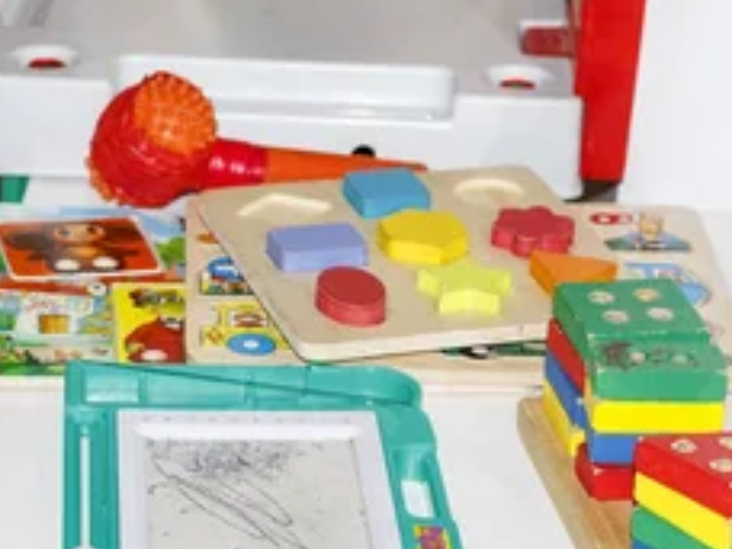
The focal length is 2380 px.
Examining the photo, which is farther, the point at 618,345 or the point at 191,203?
the point at 191,203

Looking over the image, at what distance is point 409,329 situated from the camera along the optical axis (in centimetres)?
117

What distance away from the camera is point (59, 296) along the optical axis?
1237 mm

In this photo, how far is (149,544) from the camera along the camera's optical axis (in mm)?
1024

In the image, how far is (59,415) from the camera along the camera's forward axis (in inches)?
45.4

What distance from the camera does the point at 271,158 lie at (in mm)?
1346

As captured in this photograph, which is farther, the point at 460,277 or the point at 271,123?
the point at 271,123

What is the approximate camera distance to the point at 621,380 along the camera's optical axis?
1059 millimetres

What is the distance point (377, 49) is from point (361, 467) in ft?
1.52

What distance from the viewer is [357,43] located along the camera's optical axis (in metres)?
1.51

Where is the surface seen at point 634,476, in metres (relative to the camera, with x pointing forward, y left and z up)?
(1.05, -0.12, -0.09)

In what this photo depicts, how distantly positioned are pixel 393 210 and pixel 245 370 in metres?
0.15

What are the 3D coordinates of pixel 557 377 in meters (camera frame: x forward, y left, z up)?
(1.13, -0.09, -0.05)

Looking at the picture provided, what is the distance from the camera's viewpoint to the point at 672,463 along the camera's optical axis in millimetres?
998

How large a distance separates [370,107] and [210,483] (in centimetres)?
44

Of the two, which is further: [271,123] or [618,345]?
[271,123]

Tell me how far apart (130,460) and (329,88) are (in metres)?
0.44

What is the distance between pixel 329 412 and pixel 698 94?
37cm

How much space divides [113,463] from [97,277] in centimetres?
20

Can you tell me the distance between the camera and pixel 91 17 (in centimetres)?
153

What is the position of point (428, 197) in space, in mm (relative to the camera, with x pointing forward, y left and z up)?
(1275, -33, 41)
